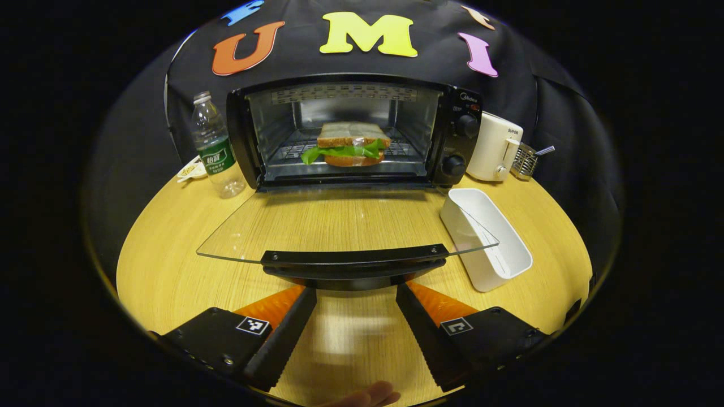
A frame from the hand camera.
<question>depth from camera for the black electric oven @ <350, 133>
Give it in centimetres. Leave out the unit.</question>
<answer>23.4</answer>
<question>Nearer to camera: the white toaster @ <498, 147>, or the white rectangular plastic tray @ <490, 237>?</question>
<answer>white rectangular plastic tray</answer>
<question>Can you tell me whether the spot at pixel <405, 337> or the spot at pixel <475, 267> is closer to the camera?</question>
<answer>spot at pixel <405, 337></answer>
<question>How far is the spot at pixel <472, 200> from me, looking through this camera (centimetres)? Leave out the unit.</question>
<answer>22.7</answer>
